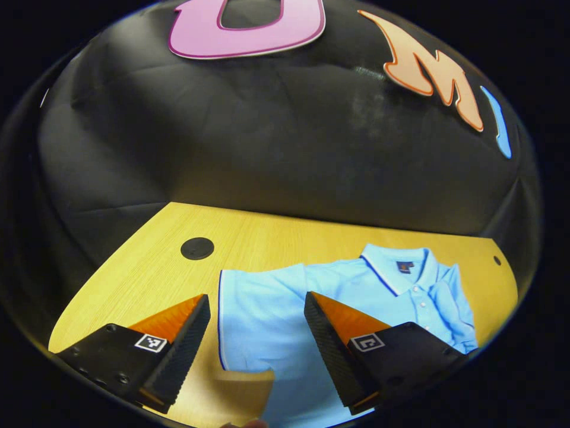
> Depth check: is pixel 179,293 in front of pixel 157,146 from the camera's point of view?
yes
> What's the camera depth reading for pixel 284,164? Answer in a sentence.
In this image, the depth of pixel 284,164 is roughly 0.290m.
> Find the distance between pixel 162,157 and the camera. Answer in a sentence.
Relative to the camera, pixel 162,157 sits at a depth of 0.277m.
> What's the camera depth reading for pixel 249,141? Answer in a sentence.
The estimated depth of pixel 249,141 from the camera is 0.267m.
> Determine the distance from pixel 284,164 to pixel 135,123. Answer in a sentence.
As the crow flies, pixel 284,164 to pixel 135,123 is 0.291m.
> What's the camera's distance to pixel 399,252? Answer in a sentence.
Measured from the camera, pixel 399,252 is 0.279m away.
